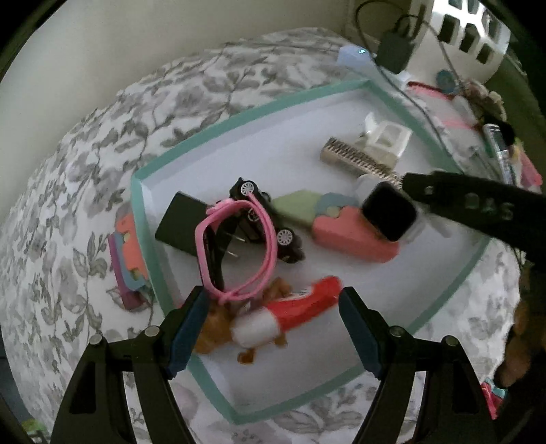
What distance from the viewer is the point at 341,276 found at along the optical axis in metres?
0.152

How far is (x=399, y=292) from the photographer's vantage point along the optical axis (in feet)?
0.471

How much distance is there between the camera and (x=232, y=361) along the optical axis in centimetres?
13.9

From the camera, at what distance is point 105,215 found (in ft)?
0.610

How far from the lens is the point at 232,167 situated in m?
0.185

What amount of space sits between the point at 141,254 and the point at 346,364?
18.6 cm

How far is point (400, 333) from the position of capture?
6.4 cm

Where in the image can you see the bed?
(85, 178)

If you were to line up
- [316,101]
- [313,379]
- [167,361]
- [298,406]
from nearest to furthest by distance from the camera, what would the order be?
[167,361], [298,406], [313,379], [316,101]

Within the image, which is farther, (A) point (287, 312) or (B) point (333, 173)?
(B) point (333, 173)

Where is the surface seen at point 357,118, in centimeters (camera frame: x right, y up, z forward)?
(9.6, 13.0, 19.5)

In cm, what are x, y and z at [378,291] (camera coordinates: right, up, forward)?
(8.4, -4.4, 14.6)

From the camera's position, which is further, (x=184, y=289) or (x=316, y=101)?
(x=316, y=101)

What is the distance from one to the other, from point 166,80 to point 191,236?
12.39 inches

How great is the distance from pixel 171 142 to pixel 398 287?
0.888 ft

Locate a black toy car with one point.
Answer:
(277, 223)

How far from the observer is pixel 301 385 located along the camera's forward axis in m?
0.130

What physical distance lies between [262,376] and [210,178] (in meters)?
0.175

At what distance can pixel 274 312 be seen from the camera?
0.114 metres

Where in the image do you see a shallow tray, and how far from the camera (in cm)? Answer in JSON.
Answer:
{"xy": [150, 260], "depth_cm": 14.1}
